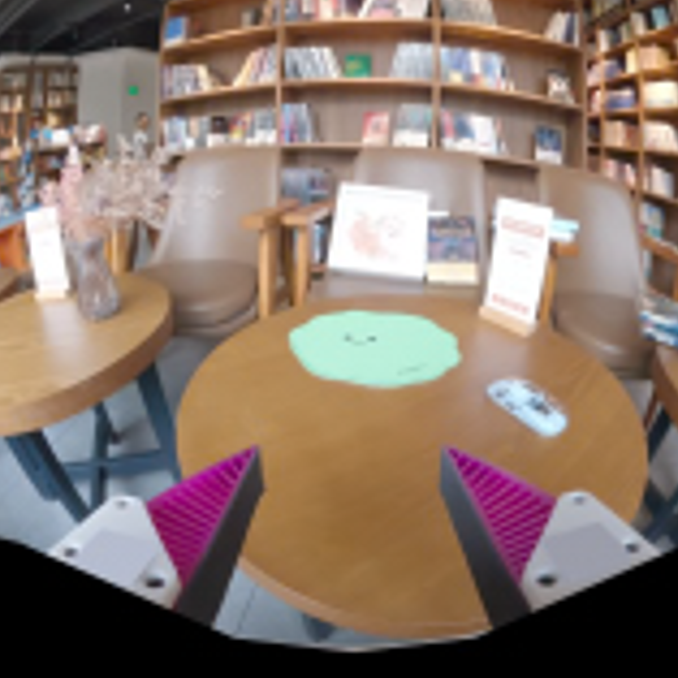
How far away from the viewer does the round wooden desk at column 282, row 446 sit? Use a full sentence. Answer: The distance between the lens and the round wooden desk at column 282, row 446 is 14.8 in.
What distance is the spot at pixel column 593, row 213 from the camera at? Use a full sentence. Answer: The camera is separated from the spot at pixel column 593, row 213 by 41.2 in.
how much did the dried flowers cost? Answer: can't tell from the photo
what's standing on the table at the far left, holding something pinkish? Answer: it's a vase with dried-looking flowers in it.
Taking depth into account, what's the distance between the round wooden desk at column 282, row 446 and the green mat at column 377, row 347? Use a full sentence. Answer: The segment joining the round wooden desk at column 282, row 446 and the green mat at column 377, row 347 has a length of 9.3 in.
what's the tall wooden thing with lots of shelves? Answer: a bookshelf
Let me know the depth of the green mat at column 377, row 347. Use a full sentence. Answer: The green mat at column 377, row 347 has a depth from the camera of 21.9 in.
